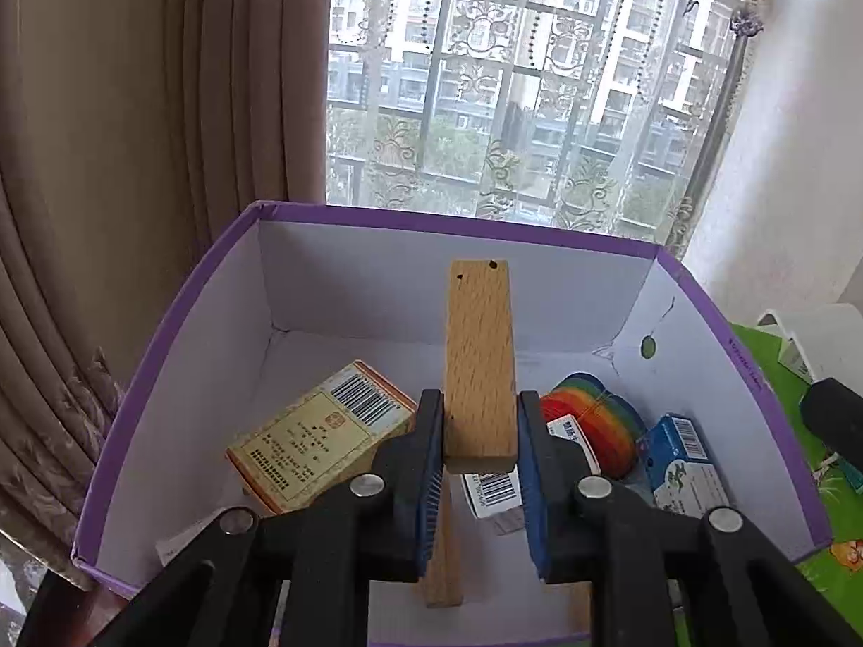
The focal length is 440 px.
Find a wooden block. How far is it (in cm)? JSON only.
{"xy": [479, 362], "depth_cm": 12.0}
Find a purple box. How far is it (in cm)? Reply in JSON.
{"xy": [710, 311], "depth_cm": 24.7}
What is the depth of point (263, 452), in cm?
18.6
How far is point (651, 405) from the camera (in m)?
0.30
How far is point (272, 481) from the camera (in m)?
0.18
